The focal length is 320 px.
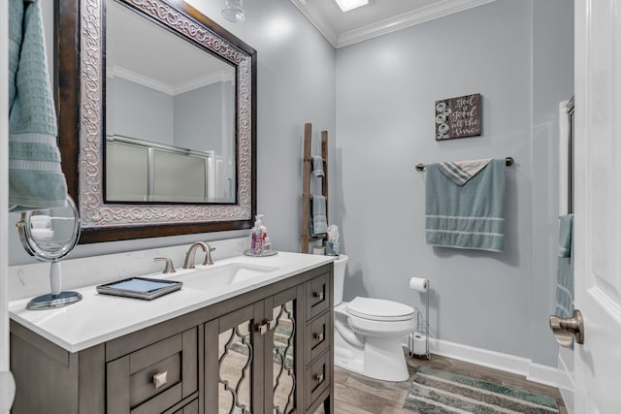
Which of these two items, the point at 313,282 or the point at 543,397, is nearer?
the point at 313,282

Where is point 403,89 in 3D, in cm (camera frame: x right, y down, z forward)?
(75, -95, 259)

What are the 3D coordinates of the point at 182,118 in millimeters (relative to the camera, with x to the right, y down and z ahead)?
(-585, -405, 1461)

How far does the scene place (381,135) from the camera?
106 inches

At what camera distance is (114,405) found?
70 cm

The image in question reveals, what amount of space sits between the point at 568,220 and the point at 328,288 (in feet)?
4.29

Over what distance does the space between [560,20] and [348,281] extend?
2356 millimetres

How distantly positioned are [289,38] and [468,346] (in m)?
2.57

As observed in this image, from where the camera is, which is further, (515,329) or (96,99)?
(515,329)

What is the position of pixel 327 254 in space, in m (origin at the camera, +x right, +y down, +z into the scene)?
(0.13, 0.35, 2.37)

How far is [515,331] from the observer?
2199 mm

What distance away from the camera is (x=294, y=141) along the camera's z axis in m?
2.27

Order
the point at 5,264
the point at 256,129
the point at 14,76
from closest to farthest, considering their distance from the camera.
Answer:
the point at 5,264 < the point at 14,76 < the point at 256,129

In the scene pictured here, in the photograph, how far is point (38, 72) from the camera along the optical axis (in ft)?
1.96

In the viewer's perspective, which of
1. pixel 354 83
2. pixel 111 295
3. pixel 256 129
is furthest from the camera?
pixel 354 83

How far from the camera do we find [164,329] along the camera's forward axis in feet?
2.64

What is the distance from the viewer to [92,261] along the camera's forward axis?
1092 millimetres

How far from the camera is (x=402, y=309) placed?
2.13m

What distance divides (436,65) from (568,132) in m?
1.03

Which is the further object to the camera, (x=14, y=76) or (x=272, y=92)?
(x=272, y=92)

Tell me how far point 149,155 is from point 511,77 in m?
2.34

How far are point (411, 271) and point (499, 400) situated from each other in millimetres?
966

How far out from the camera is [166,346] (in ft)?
2.65
